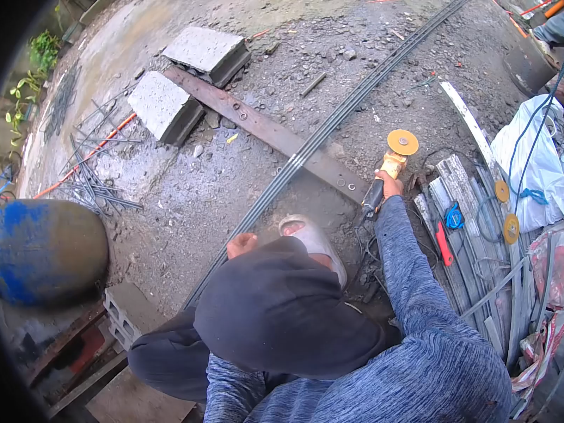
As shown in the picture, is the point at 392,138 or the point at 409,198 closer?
the point at 392,138

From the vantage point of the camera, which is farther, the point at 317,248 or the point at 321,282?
the point at 317,248

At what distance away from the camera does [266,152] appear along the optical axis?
735mm

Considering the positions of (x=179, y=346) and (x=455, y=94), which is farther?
(x=455, y=94)

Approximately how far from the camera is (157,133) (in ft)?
2.092

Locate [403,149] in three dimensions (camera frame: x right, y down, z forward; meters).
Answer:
(0.351, -0.184, 0.543)

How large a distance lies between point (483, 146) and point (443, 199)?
25.6 centimetres

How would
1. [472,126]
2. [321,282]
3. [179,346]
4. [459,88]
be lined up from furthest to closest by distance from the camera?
[459,88] > [472,126] > [179,346] > [321,282]

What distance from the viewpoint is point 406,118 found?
0.647 meters

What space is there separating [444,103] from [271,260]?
35.50 inches

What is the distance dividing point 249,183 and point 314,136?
10.90 inches

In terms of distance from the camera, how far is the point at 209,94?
2.284 feet

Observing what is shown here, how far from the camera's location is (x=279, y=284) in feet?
0.582

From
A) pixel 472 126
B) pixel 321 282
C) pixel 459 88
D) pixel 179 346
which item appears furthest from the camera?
pixel 459 88

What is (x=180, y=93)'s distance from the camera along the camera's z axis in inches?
24.50

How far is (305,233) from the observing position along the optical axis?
654 mm

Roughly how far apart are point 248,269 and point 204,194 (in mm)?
656

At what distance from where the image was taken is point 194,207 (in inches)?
30.76

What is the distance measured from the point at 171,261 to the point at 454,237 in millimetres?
1057

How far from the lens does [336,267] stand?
62.8cm

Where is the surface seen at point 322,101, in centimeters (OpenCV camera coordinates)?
(13.5, -39.3, 69.3)

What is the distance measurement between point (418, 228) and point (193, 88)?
99.0 centimetres

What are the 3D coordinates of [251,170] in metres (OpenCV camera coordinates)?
(-0.108, -0.141, 0.748)
